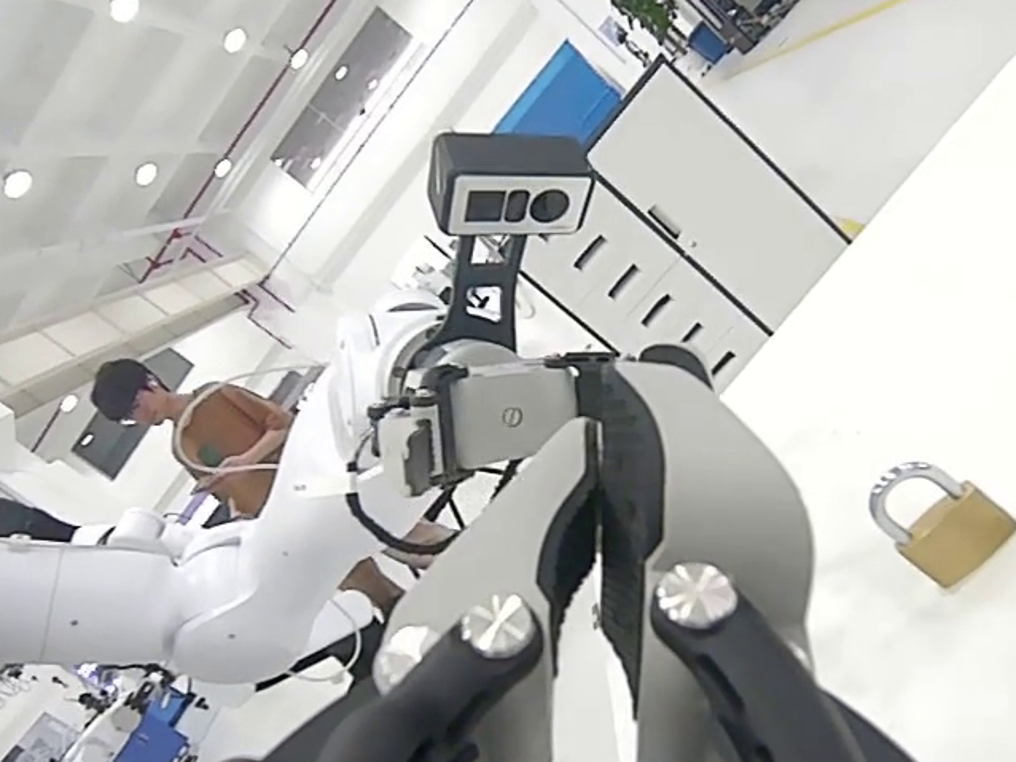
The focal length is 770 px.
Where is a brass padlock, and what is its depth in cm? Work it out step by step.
Position in the image: (964, 526)
Edges: (903, 557), (966, 483)
Apparent size = sqrt((966 - 903)**2 + (557 - 483)**2) = 97 px
Actual size ~ 4.2 cm
Distance = focal length * actual size / apparent size = 770 * 4.2 / 97 = 33.3 cm
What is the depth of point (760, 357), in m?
0.68
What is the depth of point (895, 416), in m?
0.45
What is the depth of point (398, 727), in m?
0.07
